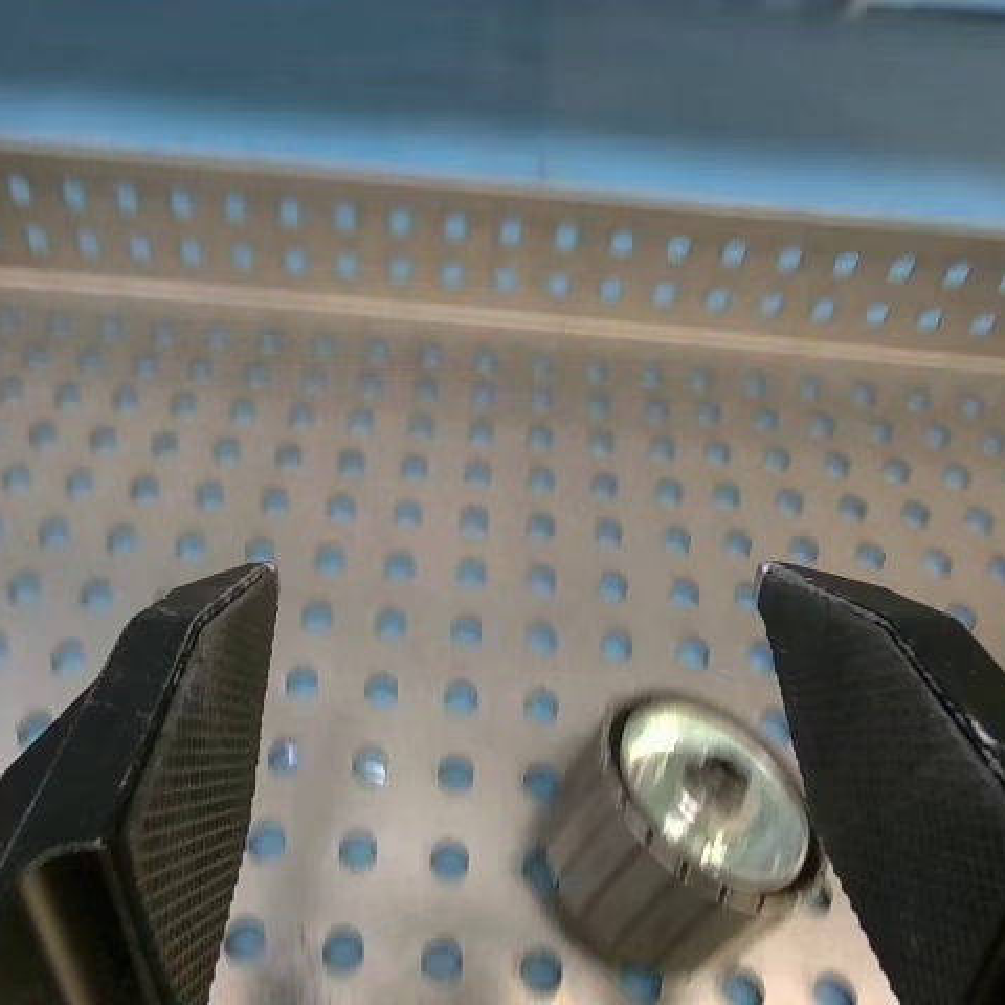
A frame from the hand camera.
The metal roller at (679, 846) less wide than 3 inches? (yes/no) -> Yes.
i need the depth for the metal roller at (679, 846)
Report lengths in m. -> 0.114
